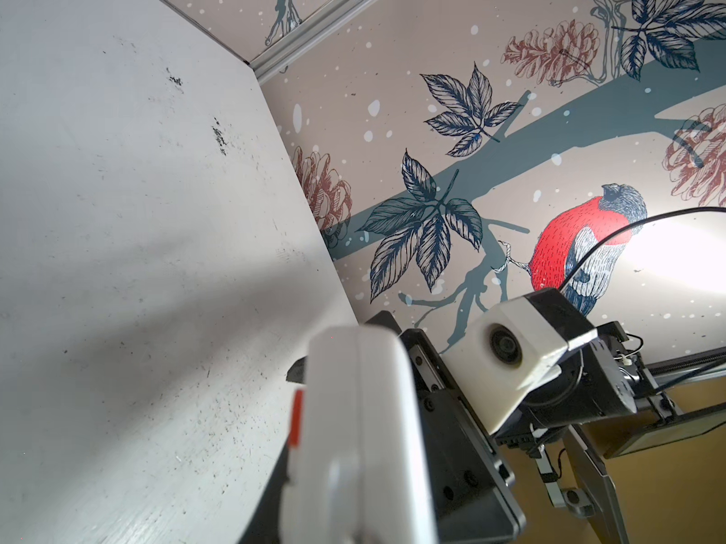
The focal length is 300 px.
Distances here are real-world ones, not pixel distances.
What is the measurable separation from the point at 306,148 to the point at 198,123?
15.26 inches

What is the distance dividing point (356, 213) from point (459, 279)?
30.6 cm

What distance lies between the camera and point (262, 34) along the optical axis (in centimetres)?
68.0

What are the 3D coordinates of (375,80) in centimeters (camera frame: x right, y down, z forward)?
(2.6, -43.0, 73.2)

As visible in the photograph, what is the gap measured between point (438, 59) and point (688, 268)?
667 millimetres

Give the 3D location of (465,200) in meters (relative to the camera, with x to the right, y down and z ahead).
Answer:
(0.237, -0.160, 0.747)

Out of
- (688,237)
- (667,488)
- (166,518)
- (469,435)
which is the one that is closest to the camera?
(469,435)

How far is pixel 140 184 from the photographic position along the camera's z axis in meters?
0.30

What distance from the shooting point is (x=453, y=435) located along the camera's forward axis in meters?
0.18

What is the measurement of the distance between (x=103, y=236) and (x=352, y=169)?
2.019ft

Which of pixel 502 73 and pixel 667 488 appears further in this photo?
pixel 667 488

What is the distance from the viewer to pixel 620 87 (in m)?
0.64

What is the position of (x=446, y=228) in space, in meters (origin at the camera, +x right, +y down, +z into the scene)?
(0.199, -0.100, 0.771)

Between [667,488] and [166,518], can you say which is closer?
[166,518]

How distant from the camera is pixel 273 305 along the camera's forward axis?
466 mm

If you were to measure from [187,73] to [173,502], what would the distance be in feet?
1.74

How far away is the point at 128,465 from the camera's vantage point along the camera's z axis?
0.700 feet

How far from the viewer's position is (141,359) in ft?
0.81

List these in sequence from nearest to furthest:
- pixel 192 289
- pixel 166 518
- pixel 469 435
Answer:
pixel 469 435, pixel 166 518, pixel 192 289

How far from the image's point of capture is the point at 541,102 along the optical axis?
67.6 cm

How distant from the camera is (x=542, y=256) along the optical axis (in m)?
0.74

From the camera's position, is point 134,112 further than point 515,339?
Yes

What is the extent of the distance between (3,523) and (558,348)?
29.6 cm
